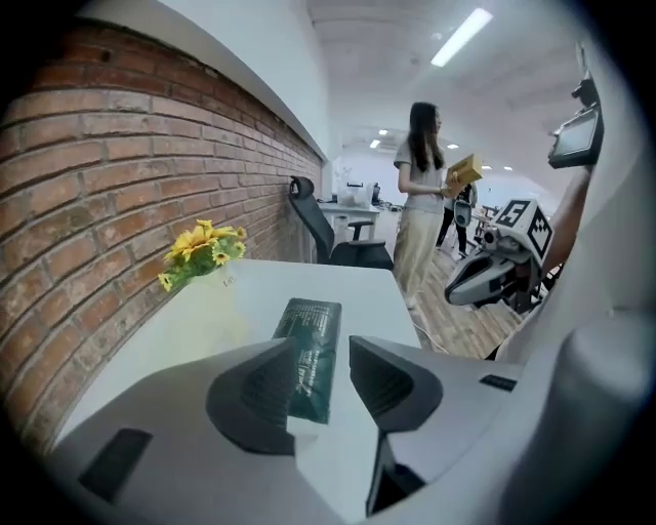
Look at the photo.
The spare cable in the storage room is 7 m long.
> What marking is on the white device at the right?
It has a black-and-white square marker pattern like a fiducial tag.
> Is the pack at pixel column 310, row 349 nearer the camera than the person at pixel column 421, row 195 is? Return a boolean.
True
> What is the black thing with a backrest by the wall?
An office chair
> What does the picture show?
A gripper's jaws are over a white table with a dark green packet and yellow flowers, beside a brick wall, while a long-haired person stands holding a yellowish box.
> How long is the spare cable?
The spare cable is 7 m long.
